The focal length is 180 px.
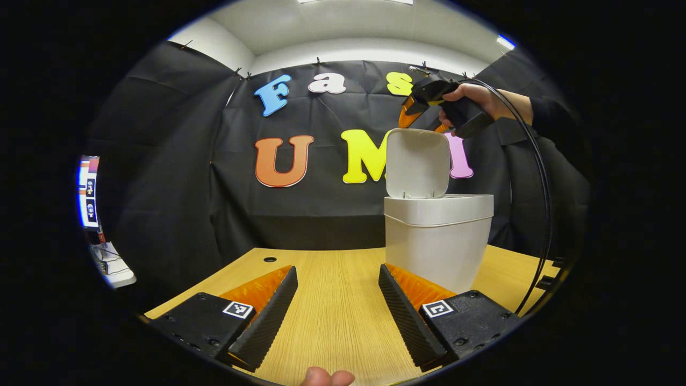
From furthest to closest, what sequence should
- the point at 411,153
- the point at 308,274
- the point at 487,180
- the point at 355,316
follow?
the point at 487,180, the point at 308,274, the point at 411,153, the point at 355,316

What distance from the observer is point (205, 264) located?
576 millimetres

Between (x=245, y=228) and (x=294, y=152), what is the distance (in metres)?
0.50

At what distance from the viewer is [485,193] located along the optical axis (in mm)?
700

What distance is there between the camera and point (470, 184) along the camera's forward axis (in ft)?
2.44

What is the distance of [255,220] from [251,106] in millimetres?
734

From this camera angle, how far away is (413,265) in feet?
0.80

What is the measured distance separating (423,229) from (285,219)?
652 mm

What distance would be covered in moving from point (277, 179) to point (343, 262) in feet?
1.69

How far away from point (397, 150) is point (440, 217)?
0.23m

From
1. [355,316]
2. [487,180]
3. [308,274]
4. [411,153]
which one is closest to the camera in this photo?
[355,316]

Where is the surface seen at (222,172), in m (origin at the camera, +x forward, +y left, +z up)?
(0.722, 0.616, 0.124)

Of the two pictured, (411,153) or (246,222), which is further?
(246,222)

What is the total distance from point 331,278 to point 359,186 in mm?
465

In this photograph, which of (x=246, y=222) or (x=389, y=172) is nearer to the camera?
(x=389, y=172)

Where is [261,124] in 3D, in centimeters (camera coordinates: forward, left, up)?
(78.7, 43.8, 42.3)

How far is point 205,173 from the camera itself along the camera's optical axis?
26.09 inches

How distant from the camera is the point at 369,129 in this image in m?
0.79

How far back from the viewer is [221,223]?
71.8 cm

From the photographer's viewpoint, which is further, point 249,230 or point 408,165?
point 249,230

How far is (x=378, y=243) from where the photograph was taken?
766 mm

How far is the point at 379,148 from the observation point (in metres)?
0.79

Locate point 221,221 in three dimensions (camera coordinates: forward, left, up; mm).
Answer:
(721, 629, -163)
